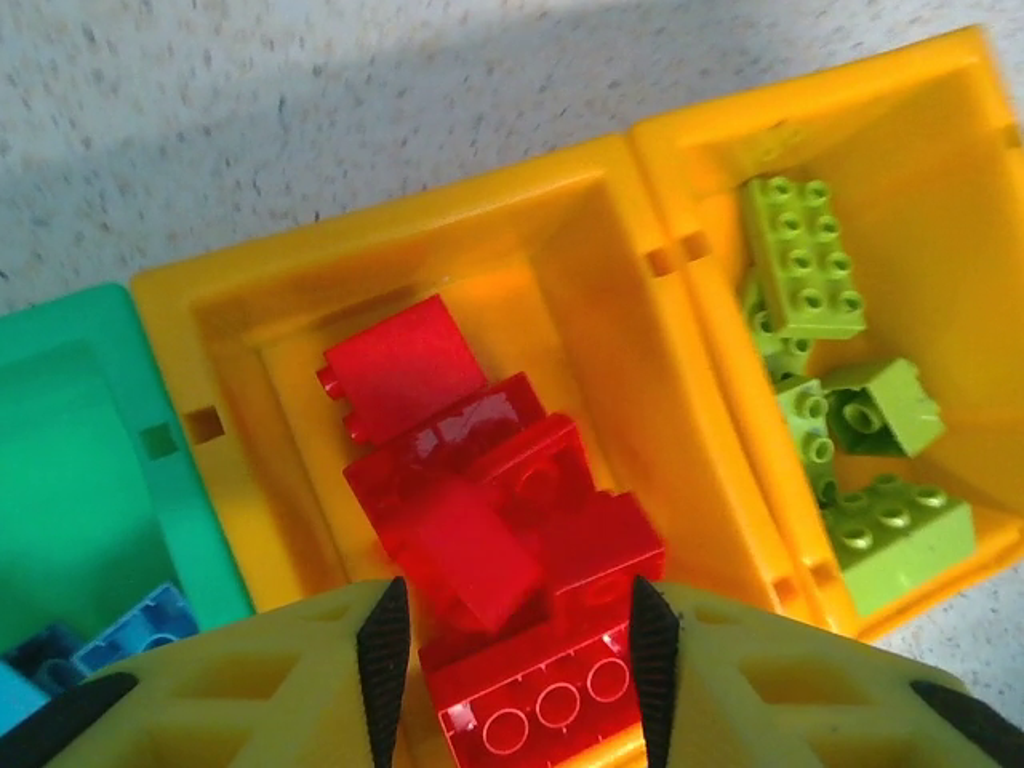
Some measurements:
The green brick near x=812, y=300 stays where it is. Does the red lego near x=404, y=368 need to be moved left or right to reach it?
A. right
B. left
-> A
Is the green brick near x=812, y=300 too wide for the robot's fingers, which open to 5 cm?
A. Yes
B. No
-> B
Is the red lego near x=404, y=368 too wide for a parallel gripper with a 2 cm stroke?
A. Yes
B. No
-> A
